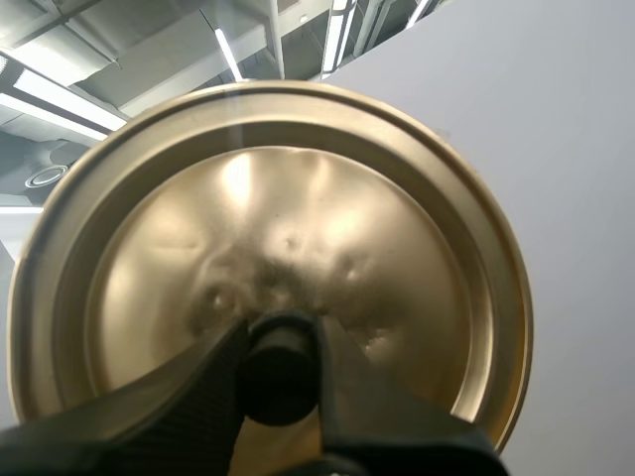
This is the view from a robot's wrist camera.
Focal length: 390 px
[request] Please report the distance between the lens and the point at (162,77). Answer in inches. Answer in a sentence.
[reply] The point at (162,77) is at a depth of 108.7 in.
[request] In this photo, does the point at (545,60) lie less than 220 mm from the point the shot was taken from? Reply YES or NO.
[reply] NO
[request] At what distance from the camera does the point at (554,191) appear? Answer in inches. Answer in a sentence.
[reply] In camera coordinates, the point at (554,191) has a depth of 14.9 in.
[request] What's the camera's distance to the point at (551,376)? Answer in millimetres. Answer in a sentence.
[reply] Seen from the camera, the point at (551,376) lies at a depth of 395 mm.
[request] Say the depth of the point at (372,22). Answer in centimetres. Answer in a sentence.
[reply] The estimated depth of the point at (372,22) from the camera is 260.0 cm.
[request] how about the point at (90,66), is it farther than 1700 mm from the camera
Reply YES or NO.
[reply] YES
